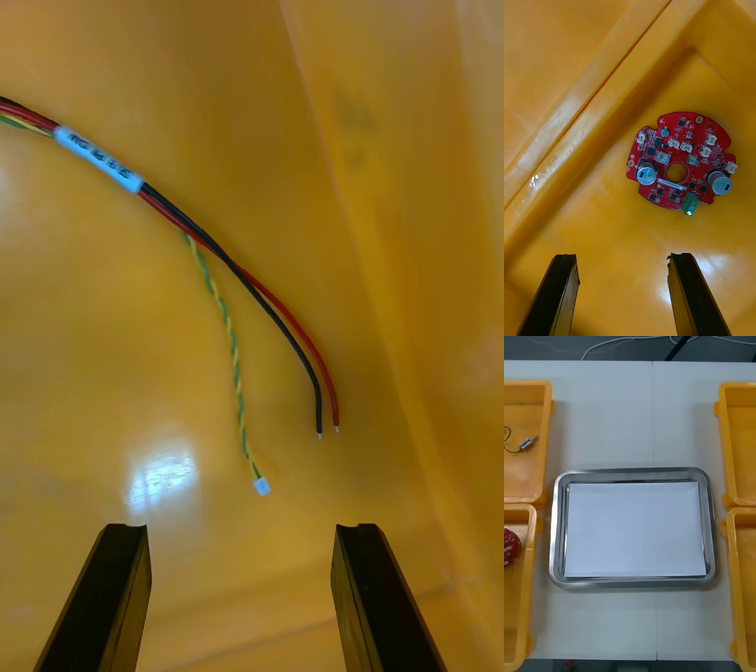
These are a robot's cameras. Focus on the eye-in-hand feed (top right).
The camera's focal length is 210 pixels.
Prompt: Width of the round red circuit board at (683, 162) please.
Response: around 9.1 cm

